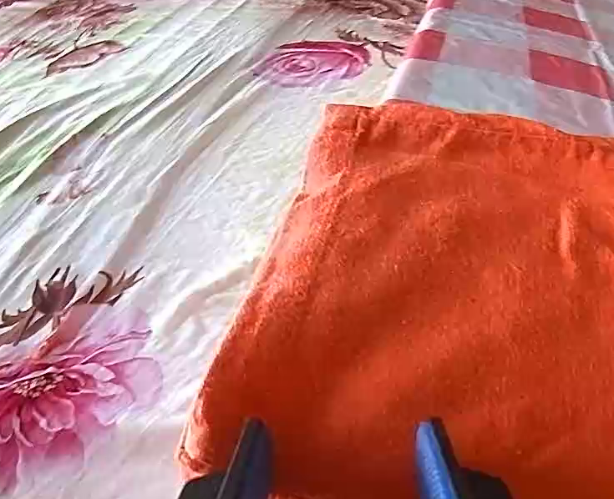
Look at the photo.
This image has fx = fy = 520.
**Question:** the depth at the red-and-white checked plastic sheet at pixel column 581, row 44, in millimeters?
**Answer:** ~341 mm

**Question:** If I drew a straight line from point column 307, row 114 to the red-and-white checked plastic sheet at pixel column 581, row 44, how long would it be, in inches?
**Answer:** ~10.2 in

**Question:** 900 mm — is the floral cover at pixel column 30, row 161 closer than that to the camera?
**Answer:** yes

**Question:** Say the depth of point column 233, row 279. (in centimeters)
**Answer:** ~34.2 cm

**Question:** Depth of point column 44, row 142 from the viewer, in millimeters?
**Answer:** ~485 mm

